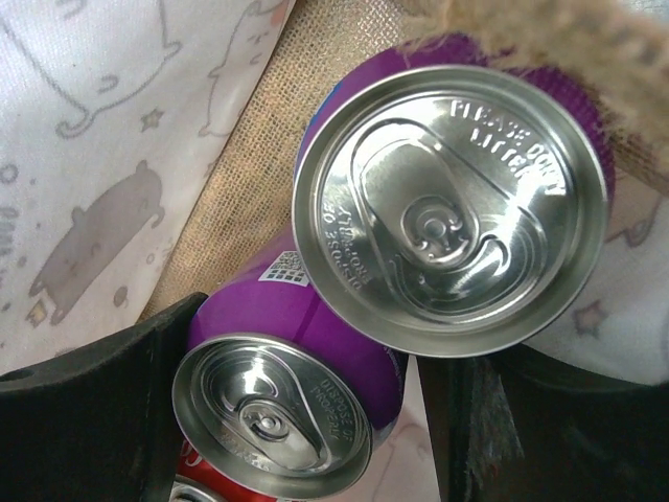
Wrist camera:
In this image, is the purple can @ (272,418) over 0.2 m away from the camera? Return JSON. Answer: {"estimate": false}
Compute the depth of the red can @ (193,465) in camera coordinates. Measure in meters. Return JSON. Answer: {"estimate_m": 0.124}
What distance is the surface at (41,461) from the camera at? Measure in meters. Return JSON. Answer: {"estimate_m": 0.060}
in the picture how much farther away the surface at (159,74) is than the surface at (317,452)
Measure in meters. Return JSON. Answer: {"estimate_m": 0.021}
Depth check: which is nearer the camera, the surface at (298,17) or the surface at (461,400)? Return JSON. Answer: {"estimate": "surface at (461,400)"}
